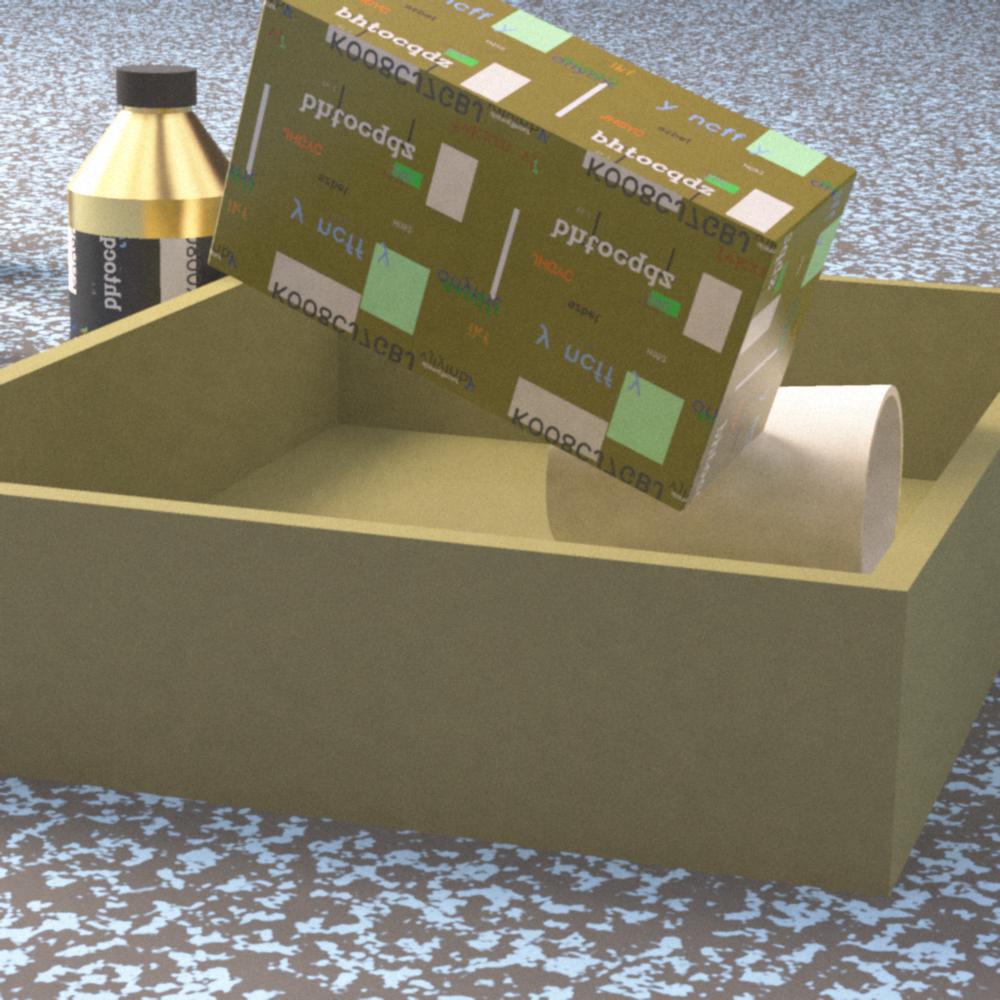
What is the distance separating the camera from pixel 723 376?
0.770 metres

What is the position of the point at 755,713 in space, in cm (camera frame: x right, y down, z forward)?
(6.0, 5.0, 64.9)

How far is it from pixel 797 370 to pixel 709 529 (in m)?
0.197

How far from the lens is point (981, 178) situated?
5.981 ft

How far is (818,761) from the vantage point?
64.7 cm

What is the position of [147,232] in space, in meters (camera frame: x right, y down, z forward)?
(-0.129, -0.098, 1.011)

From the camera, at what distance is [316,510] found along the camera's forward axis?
0.965 metres

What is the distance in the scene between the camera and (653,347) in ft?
2.550

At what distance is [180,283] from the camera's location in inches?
40.07

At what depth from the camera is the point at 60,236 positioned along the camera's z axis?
5.012 feet

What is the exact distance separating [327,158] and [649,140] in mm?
96

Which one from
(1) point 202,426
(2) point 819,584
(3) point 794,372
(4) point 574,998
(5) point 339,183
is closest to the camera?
(4) point 574,998

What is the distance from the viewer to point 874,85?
2.359 meters

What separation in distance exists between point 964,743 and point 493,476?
30.2cm

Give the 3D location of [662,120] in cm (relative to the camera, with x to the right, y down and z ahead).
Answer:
(4.6, -10.8, 78.6)

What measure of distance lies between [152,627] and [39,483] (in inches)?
6.70

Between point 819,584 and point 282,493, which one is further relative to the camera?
point 282,493

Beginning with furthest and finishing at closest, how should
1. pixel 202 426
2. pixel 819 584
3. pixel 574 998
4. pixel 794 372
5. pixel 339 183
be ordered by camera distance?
1. pixel 794 372
2. pixel 202 426
3. pixel 339 183
4. pixel 819 584
5. pixel 574 998

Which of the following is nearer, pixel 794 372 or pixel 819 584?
pixel 819 584

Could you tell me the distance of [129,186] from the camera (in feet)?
3.315

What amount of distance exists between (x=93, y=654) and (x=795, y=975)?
20.3 centimetres

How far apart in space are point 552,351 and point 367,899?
208mm

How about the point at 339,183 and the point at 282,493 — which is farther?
the point at 282,493
